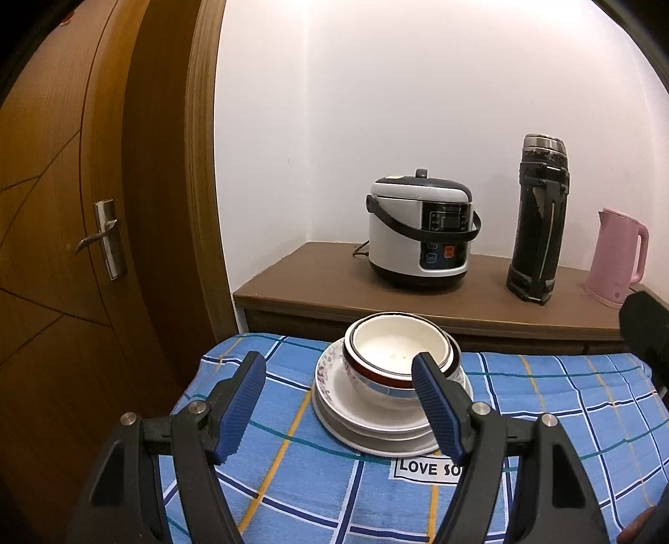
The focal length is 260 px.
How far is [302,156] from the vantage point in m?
0.691

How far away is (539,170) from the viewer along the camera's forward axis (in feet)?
1.057

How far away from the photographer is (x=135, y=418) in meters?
0.060

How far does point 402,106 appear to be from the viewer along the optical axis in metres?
0.587

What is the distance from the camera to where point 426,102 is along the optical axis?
56.5 centimetres

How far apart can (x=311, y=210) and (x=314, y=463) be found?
27.98 inches

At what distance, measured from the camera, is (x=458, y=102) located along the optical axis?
0.537 meters

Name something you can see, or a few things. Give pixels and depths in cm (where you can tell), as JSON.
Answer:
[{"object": "tall black flask", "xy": [537, 222], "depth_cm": 36.0}, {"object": "white rice cooker", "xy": [418, 234], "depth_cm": 40.2}, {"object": "pink kettle", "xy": [619, 260]}, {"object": "wooden door", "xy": [63, 251]}, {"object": "brown wooden sideboard", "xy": [318, 272], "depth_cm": 56.7}, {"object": "stacked white plates", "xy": [368, 435], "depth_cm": 21.3}]

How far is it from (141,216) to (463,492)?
540 millimetres

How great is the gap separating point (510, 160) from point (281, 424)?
83.5cm

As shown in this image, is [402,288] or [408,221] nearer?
[408,221]

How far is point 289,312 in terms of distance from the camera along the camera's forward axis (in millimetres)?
451

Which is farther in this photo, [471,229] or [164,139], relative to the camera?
[471,229]

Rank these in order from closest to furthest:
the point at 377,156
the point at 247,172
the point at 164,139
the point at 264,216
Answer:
1. the point at 164,139
2. the point at 247,172
3. the point at 264,216
4. the point at 377,156

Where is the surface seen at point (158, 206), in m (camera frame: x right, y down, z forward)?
(-0.302, -0.139, 0.344)

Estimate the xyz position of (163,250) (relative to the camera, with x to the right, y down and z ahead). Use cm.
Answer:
(-30.7, -6.6, 37.8)

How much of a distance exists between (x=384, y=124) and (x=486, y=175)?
13.08 inches

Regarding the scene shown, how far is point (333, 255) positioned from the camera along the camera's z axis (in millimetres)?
674
